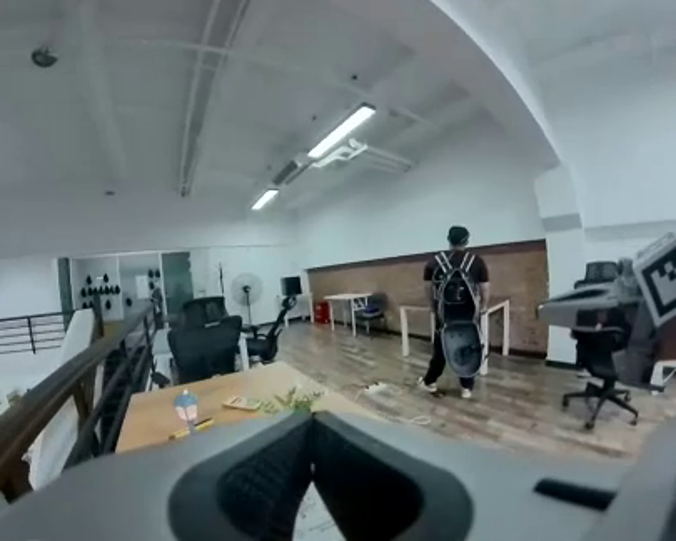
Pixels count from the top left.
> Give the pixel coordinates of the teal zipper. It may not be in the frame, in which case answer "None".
None
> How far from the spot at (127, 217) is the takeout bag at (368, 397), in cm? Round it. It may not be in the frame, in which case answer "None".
None
> At which pixel can you see the backpack, and how far away, in cm? It may not be in the frame, in which case answer "None".
(456, 311), 210 centimeters
